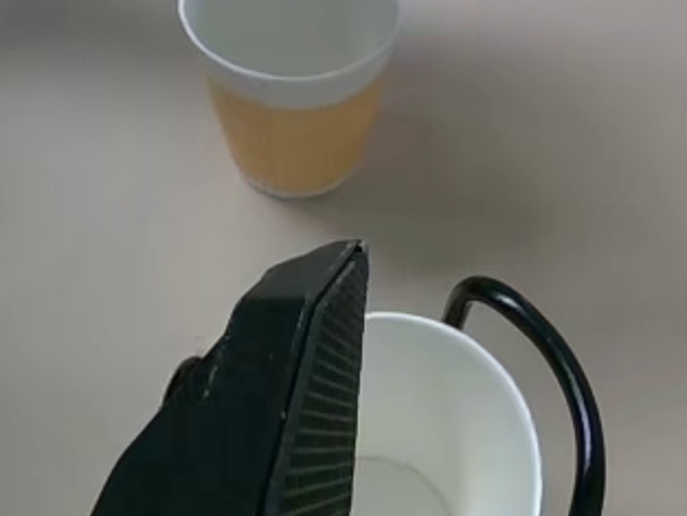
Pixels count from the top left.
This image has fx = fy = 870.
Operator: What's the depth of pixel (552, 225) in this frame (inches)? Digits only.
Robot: 14
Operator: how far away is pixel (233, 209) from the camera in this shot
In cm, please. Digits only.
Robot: 35
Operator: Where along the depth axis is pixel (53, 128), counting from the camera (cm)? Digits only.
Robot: 37
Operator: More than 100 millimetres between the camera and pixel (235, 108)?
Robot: Yes
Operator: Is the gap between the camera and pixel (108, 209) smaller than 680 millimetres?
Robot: Yes
